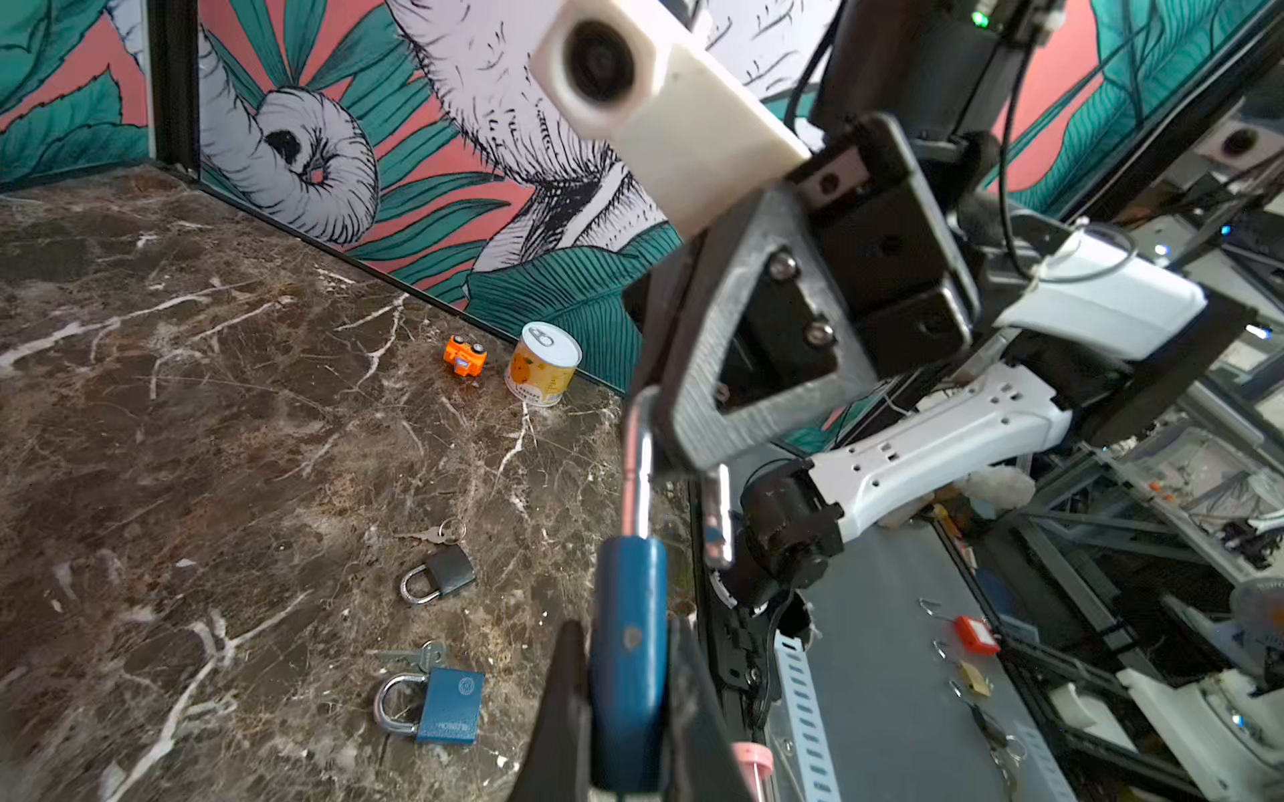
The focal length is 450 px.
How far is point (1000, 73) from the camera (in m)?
0.163
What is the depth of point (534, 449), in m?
0.486
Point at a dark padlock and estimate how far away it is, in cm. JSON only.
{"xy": [448, 566], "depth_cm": 34.4}
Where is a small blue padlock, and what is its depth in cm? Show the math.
Location: (452, 700)
Edge pixels: (375, 698), (480, 711)
Size in pixels = sqrt((480 - 375)^2 + (711 - 698)^2) = 106 px
Real size ≈ 6.4 cm
Depth = focal length * real size / size in pixels = 450 * 6.4 / 106 = 27.2 cm
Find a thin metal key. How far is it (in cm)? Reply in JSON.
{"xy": [425, 658], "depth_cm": 30.5}
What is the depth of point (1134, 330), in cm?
27.5
